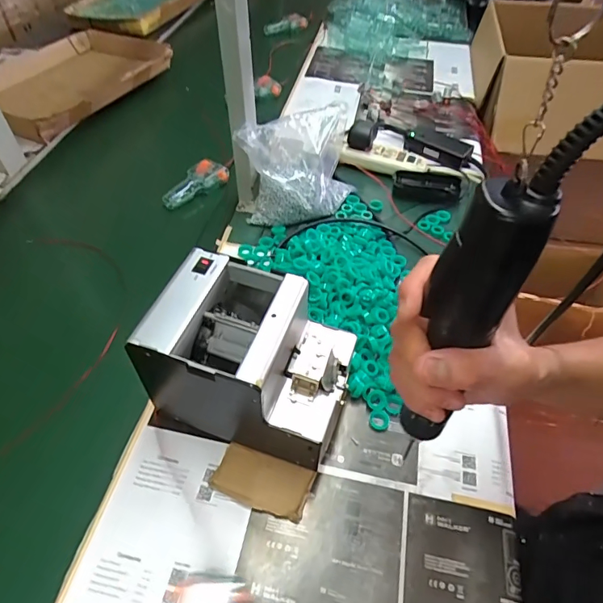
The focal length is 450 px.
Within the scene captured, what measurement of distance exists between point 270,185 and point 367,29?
0.649 metres

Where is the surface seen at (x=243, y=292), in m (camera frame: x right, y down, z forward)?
(-0.062, -0.009, 0.481)

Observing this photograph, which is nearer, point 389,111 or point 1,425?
point 1,425

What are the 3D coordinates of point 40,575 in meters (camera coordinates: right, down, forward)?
(-0.433, 0.454, 0.751)

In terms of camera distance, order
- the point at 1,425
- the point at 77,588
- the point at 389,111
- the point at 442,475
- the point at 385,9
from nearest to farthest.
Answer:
the point at 77,588
the point at 442,475
the point at 1,425
the point at 389,111
the point at 385,9

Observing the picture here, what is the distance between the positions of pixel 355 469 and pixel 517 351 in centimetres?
26.2

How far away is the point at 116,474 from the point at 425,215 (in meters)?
0.572

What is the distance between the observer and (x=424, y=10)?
1.150m

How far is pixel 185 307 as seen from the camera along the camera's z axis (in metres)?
0.408

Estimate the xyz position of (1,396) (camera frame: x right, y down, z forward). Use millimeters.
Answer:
(-521, 165, 785)

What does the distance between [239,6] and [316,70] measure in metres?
0.607

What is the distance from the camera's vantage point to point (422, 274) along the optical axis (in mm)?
258

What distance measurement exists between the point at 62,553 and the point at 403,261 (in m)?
0.752

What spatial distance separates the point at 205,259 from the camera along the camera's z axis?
17.41 inches

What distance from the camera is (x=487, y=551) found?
1.397 ft

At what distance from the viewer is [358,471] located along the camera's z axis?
1.539 feet

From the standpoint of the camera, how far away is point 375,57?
108.5 centimetres

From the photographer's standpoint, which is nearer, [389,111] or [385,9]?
[389,111]

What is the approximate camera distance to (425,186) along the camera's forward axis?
2.485ft

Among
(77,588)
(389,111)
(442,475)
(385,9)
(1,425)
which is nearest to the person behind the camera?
(77,588)

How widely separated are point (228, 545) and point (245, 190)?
0.494 metres

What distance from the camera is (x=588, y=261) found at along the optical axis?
93.6cm
